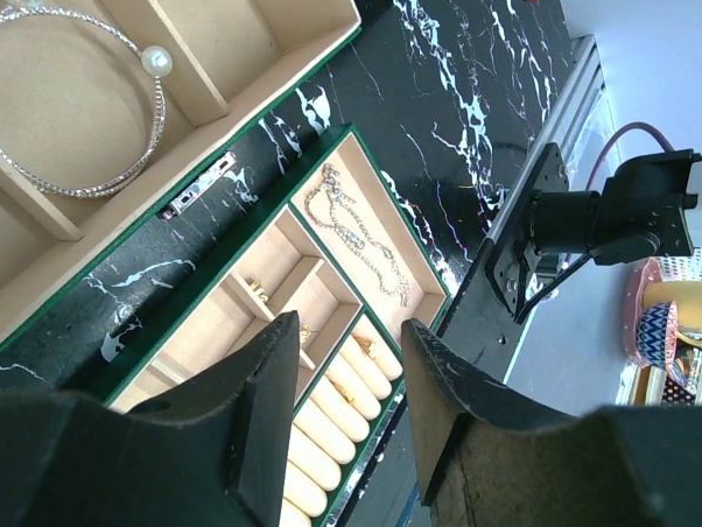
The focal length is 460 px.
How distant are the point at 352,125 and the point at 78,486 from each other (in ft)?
0.825

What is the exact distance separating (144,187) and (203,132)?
41mm

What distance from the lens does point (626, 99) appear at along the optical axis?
64.7 cm

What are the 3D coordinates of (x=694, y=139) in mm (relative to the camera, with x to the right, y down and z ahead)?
(499, -181, 647)

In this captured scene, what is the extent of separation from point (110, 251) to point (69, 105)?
75 millimetres

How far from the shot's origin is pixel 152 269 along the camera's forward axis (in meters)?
0.211

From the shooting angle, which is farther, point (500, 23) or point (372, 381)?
point (500, 23)

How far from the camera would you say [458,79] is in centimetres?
38.2

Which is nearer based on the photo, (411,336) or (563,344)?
(411,336)

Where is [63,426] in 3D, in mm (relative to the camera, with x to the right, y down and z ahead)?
(-21, 12, 33)

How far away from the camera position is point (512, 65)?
17.59 inches

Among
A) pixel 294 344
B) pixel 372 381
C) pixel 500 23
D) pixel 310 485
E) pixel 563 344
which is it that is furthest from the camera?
pixel 563 344

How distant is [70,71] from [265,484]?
0.177m

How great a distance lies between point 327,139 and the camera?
26.6 cm

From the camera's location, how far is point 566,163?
0.550 m

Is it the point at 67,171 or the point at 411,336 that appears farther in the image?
the point at 67,171

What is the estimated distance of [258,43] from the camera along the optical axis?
23.8 cm

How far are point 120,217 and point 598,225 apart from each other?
0.390 meters

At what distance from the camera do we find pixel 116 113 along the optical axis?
0.192 meters

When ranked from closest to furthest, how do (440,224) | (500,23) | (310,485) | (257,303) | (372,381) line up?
(257,303), (310,485), (372,381), (440,224), (500,23)

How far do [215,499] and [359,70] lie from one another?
28.8 centimetres

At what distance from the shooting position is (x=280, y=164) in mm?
260

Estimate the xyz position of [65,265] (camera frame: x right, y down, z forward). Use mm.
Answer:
(-88, 1, 140)
